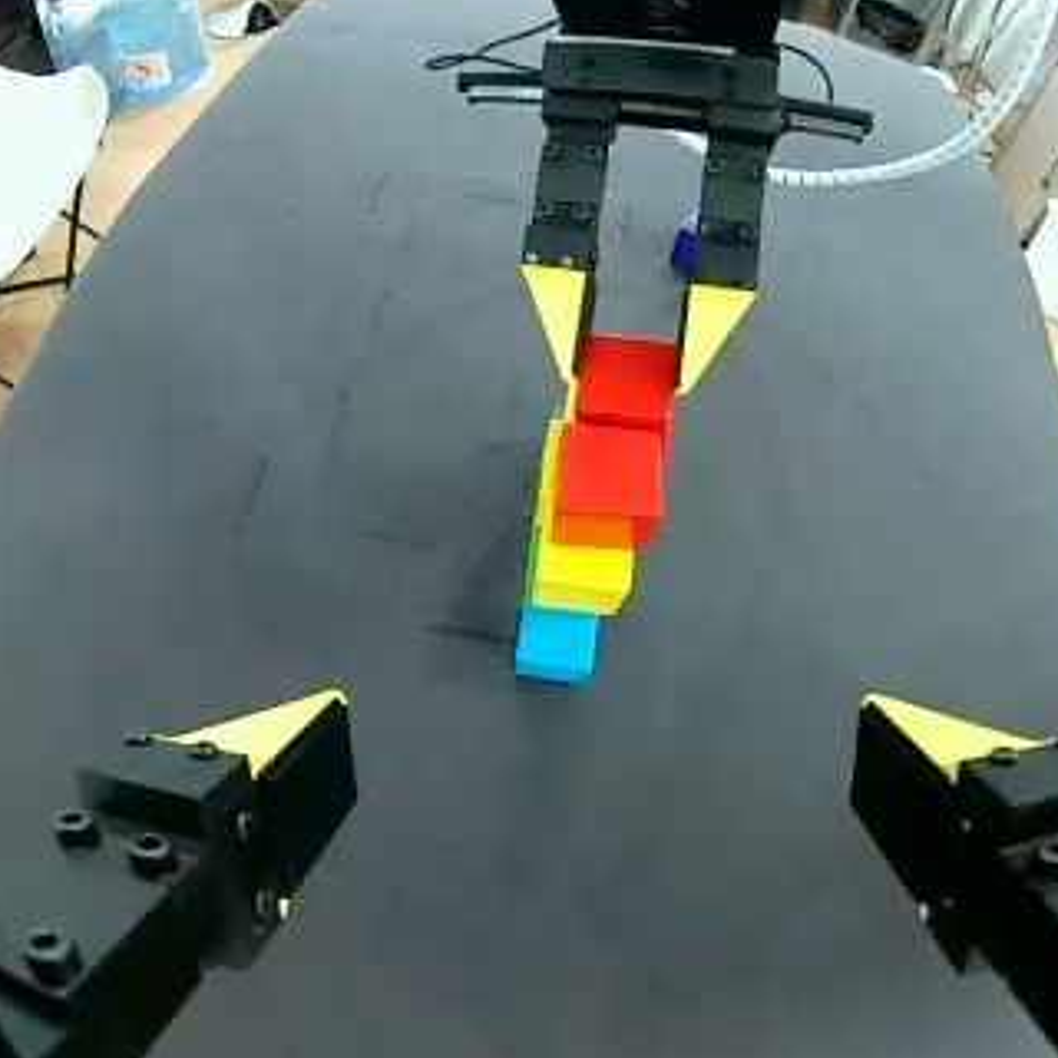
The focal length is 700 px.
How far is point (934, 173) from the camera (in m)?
0.540
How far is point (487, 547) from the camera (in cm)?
31.6
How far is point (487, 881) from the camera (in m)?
0.245
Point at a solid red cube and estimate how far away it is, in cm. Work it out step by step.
Position in the image: (629, 371)
Edge pixels: (580, 382), (672, 394)
Size in pixels = √((672 − 580)² + (394 − 382)²) = 93 px
Actual size ≈ 3.1 cm
Depth = focal length × actual size / size in pixels = 700 × 3.1 / 93 = 23.3 cm
